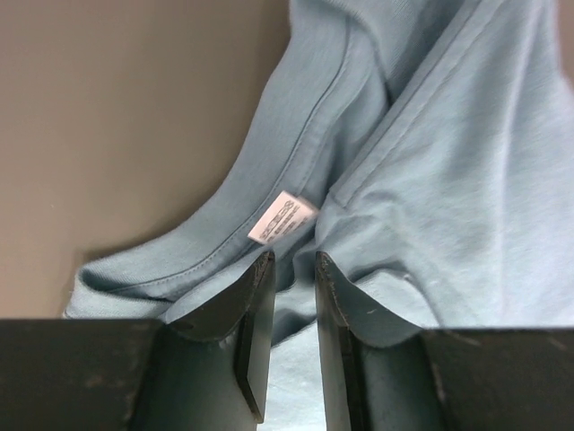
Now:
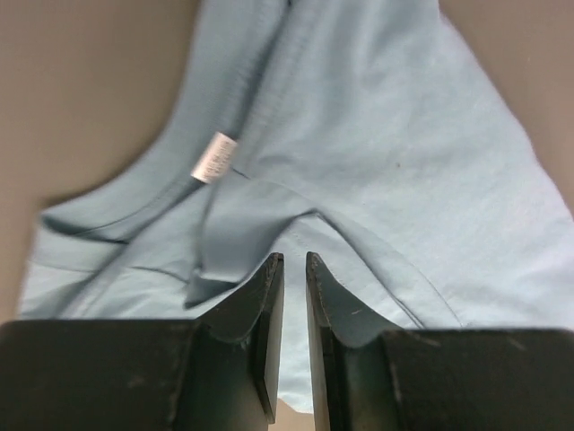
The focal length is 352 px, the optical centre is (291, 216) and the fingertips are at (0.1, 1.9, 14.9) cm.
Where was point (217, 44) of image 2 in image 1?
[291, 98]
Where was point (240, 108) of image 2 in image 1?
[310, 165]
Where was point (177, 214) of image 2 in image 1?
[228, 275]
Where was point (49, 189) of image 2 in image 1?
[90, 243]
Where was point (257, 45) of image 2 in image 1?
[339, 100]
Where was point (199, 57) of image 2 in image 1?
[268, 110]
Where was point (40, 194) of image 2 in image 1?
[81, 247]
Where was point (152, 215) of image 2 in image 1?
[201, 276]
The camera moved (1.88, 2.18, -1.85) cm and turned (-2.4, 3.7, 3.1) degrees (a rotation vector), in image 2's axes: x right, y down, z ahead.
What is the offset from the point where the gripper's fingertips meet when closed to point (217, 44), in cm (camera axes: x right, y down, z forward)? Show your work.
Same point in image 1: (291, 98)
Lens distortion: small
Corrected for the turn = (291, 98) rotated by (2.4, -3.7, -3.1) degrees = (261, 82)
Parallax in x = 261 - 217 = 44 px
Pixels from centre = 261 - 291 = -30 px
Depth = (focal length * move right - pixels from centre * move ahead) / parallax = (352 * 1.88 - (-30) * (-1.85)) / 44 = (661.76 - 55.5) / 44 = 606.26 / 44 = 13.8 cm
Right of the camera = (x - centre x) * depth / focal length = (217 - 291) * 13.8 / 352 = -2.9 cm
Down from the camera = (y - centre y) * depth / focal length = (44 - 216) * 13.8 / 352 = -6.7 cm
From the fingertips = (right, down, depth) - fingertips = (-2.9, -6.7, 13.8) - (0.1, 1.9, 14.9) = (-3.0, -8.6, -1.1) cm
Between the fingers? no
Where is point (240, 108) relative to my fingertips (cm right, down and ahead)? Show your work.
Same point in image 1: (310, 165)
Lens distortion: small
Corrected for the turn = (310, 165) rotated by (2.4, -3.7, -3.1) degrees = (284, 150)
Parallax in x = 284 - 240 = 44 px
Pixels from centre = 284 - 291 = -7 px
Depth = (focal length * move right - pixels from centre * move ahead) / parallax = (352 * 1.88 - (-7) * (-1.85)) / 44 = (661.76 - 12.95) / 44 = 648.81 / 44 = 14.7 cm
Right of the camera = (x - centre x) * depth / focal length = (240 - 291) * 14.7 / 352 = -2.1 cm
Down from the camera = (y - centre y) * depth / focal length = (108 - 216) * 14.7 / 352 = -4.5 cm
From the fingertips = (right, down, depth) - fingertips = (-2.1, -4.5, 14.7) - (0.1, 1.9, 14.9) = (-2.2, -6.4, -0.2) cm
Between the fingers? no
